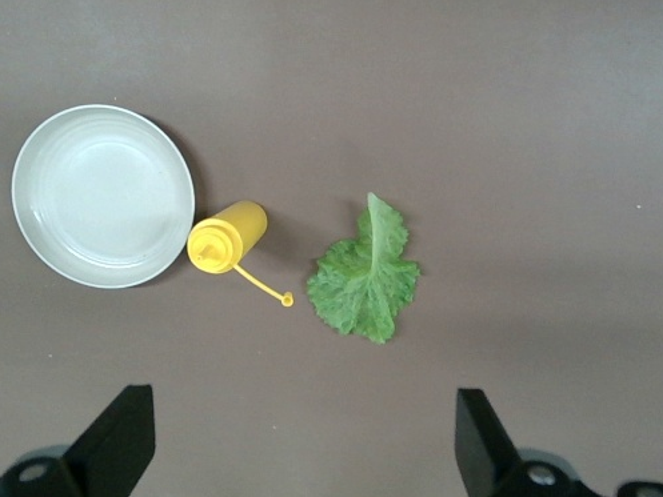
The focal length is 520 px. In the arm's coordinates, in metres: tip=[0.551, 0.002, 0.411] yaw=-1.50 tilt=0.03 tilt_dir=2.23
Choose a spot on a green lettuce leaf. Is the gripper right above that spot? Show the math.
Green lettuce leaf: pixel (362, 283)
Spot straight below the gripper: (339, 217)
Error right in the picture ~ 0.023 m
Error up in the picture ~ -0.070 m
Picture right, in the arm's axes = (cos(yaw), sin(yaw)) = (cos(-1.50), sin(-1.50)) = (0.071, -0.997)
Picture up, in the arm's axes = (-sin(yaw), cos(yaw)) = (0.997, 0.071)
Move = error right * picture right + error up * picture up = 0.023 * (0.071, -0.997) + (-0.070) * (0.997, 0.071) = (-0.068, -0.028) m
Goal = tip + move = (0.551, 0.002) + (-0.068, -0.028) = (0.483, -0.026) m
Distance to move = sqrt((-0.068)**2 + (-0.028)**2) = 0.074 m
Lined up (within 0.02 m)? 0.074 >= 0.02, so no
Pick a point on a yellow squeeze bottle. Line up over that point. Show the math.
Yellow squeeze bottle: pixel (226, 236)
Spot straight below the gripper: (339, 217)
Error right in the picture ~ -0.091 m
Error up in the picture ~ 0.006 m, after correcting for the viewing angle (in raw pixels, the point is below the landing spot)
Picture right, in the arm's axes = (cos(yaw), sin(yaw)) = (cos(-1.50), sin(-1.50)) = (0.071, -0.997)
Picture up, in the arm's axes = (-sin(yaw), cos(yaw)) = (0.997, 0.071)
Move = error right * picture right + error up * picture up = -0.091 * (0.071, -0.997) + 0.006 * (0.997, 0.071) = (0.000, 0.091) m
Goal = tip + move = (0.551, 0.002) + (0.000, 0.091) = (0.551, 0.093) m
Distance to move = sqrt(0.000**2 + 0.091**2) = 0.091 m
Lined up to begin with (within 0.02 m)? 0.091 >= 0.02, so no
